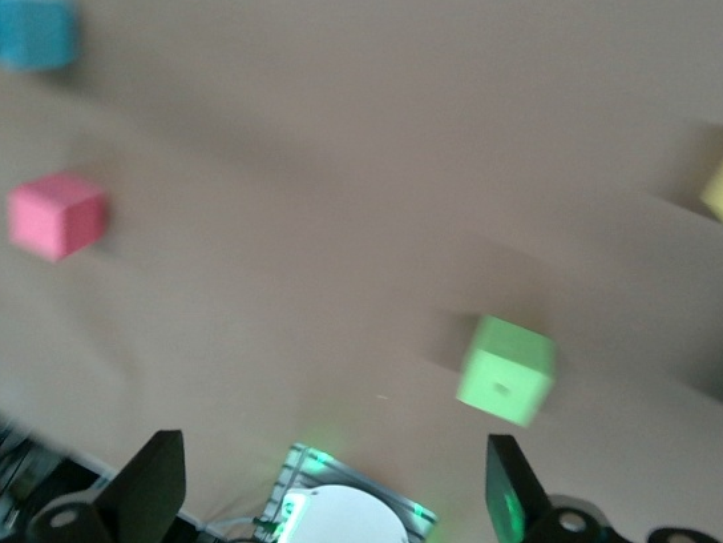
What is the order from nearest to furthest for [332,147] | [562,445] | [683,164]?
[683,164]
[332,147]
[562,445]

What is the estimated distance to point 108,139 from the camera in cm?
52.7

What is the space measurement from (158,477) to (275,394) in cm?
48.9

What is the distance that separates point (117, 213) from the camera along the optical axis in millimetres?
567

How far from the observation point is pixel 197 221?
53.8cm

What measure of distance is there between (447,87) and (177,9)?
0.810 feet

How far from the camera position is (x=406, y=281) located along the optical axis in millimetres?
493

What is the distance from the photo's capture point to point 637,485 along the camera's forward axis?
0.513m

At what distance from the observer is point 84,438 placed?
779 millimetres

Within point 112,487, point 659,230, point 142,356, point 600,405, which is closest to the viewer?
point 112,487

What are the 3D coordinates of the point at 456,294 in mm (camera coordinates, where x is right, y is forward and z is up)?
(90, 483, -22)

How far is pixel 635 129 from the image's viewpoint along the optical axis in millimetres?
376

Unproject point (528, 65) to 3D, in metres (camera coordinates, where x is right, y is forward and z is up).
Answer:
(0.126, 0.380, 0.155)

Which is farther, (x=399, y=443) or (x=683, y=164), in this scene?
(x=399, y=443)

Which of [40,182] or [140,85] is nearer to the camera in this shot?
[140,85]

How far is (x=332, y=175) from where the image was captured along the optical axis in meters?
0.468

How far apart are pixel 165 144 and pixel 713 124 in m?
0.472

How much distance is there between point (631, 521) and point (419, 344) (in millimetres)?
295

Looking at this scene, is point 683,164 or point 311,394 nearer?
point 683,164

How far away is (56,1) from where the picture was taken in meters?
0.461

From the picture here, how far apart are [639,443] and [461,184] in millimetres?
309

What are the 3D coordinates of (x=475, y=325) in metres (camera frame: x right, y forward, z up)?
(0.109, 0.491, -0.051)

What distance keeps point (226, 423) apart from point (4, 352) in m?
0.357
